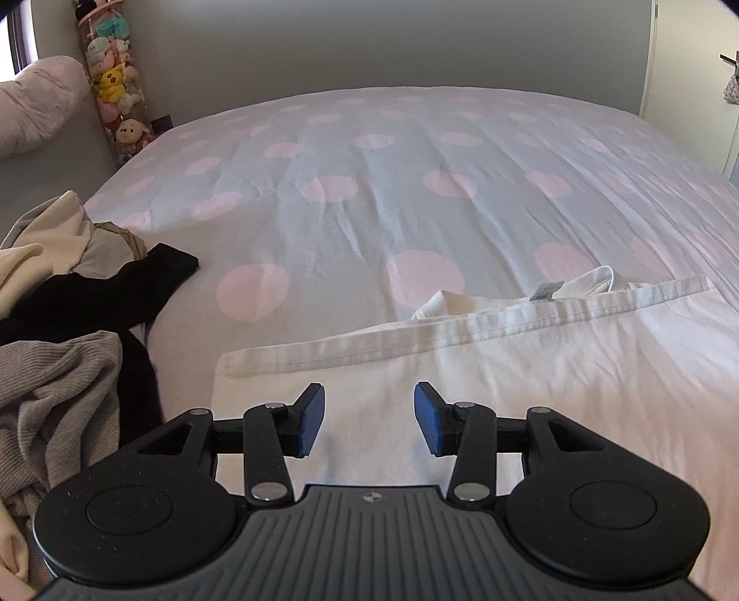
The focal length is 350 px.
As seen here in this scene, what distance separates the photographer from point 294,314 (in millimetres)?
275

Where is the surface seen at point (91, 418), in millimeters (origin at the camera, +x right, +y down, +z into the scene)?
(-176, 69, 159)

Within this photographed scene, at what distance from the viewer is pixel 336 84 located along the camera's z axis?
4.770ft

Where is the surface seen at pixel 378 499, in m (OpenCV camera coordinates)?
(0.002, 0.037, 0.061)

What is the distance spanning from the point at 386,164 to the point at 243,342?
12.73 inches

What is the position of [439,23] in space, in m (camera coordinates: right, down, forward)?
(0.348, -1.396, 1.238)

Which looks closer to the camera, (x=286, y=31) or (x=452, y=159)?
(x=452, y=159)

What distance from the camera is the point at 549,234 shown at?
33.0cm

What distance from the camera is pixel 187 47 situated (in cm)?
117.8

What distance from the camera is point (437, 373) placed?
8.96 inches

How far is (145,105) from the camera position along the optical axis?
52.09 inches

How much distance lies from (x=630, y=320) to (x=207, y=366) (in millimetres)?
362

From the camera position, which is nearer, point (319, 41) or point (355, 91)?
point (355, 91)

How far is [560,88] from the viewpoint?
1456 millimetres

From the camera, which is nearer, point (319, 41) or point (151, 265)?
point (151, 265)

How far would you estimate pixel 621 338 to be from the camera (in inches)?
9.22

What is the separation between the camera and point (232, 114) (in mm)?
808

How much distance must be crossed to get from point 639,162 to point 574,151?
0.18 m

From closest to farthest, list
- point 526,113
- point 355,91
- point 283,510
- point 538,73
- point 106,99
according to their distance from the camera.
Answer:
point 283,510 < point 526,113 < point 355,91 < point 106,99 < point 538,73

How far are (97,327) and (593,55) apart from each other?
7.889 feet

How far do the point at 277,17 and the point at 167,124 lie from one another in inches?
32.60

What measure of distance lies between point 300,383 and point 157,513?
0.18m

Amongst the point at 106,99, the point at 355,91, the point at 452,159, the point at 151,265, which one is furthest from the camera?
the point at 106,99
